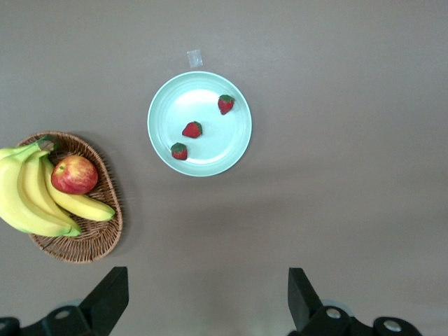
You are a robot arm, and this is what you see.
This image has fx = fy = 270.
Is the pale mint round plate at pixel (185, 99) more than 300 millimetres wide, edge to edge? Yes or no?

No

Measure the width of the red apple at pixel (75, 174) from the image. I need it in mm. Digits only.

74

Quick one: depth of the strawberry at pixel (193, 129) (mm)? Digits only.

510

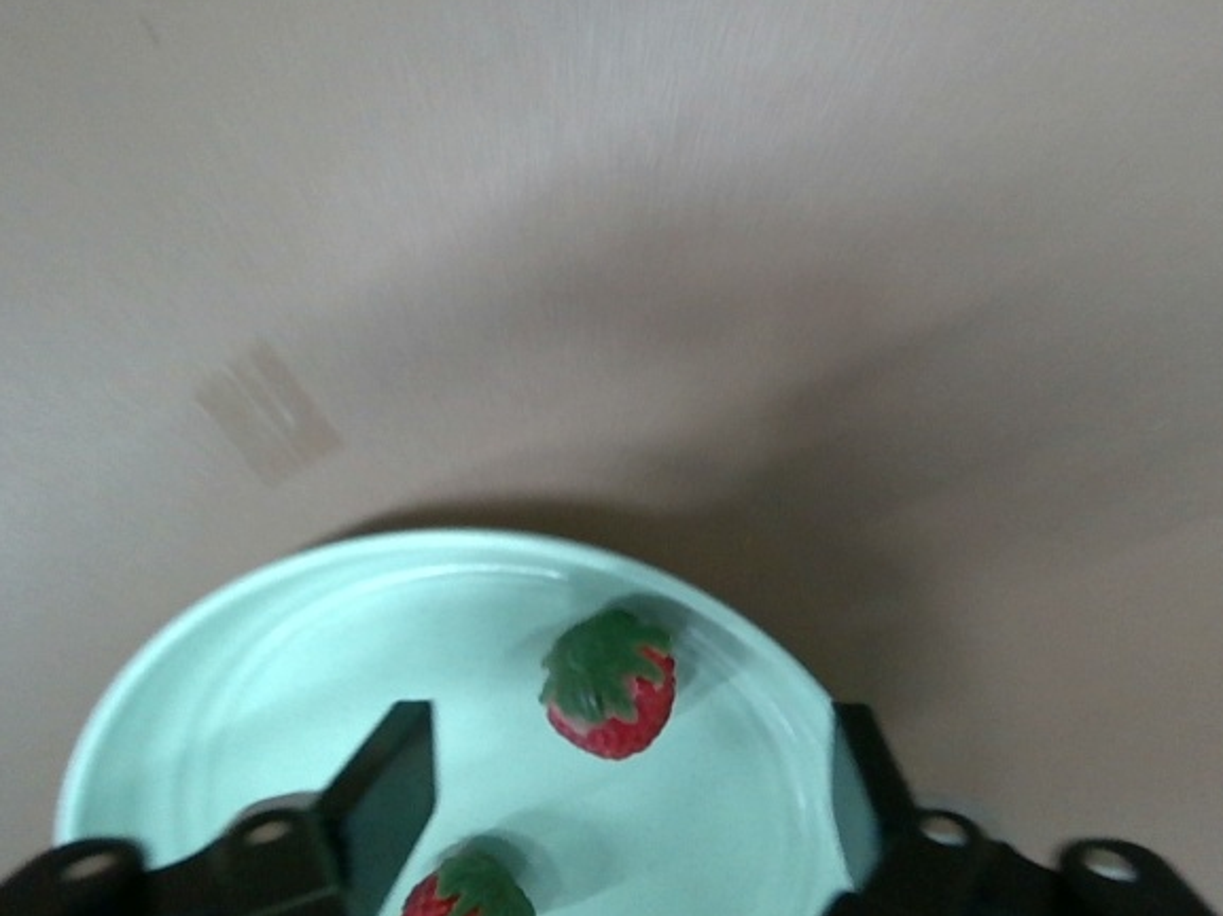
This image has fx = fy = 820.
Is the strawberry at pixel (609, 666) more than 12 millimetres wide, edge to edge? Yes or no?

Yes

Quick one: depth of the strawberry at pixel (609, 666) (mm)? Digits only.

179

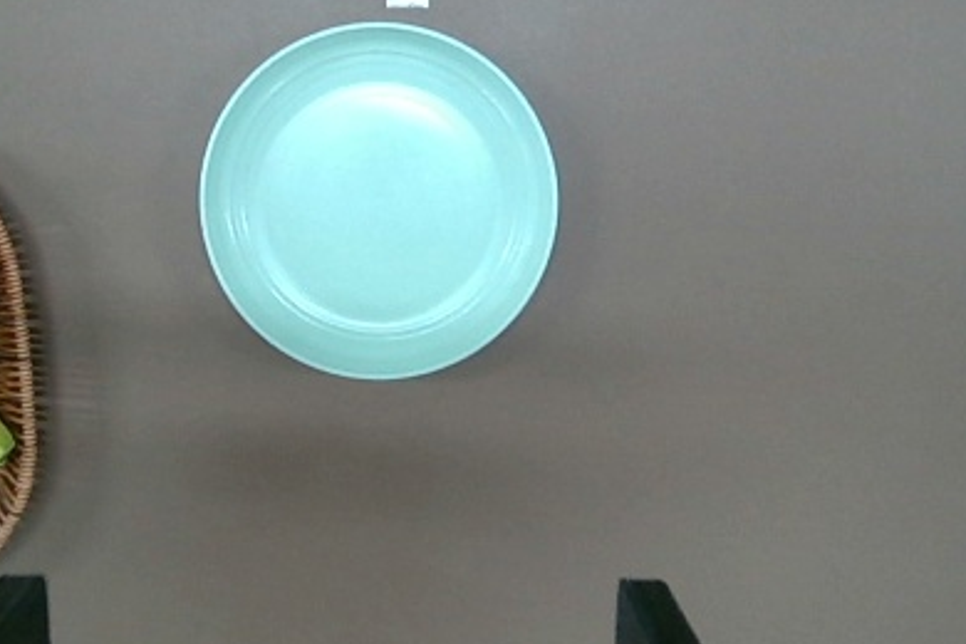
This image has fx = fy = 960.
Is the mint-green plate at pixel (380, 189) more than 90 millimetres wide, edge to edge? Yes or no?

Yes

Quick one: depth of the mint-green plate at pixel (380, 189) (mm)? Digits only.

548

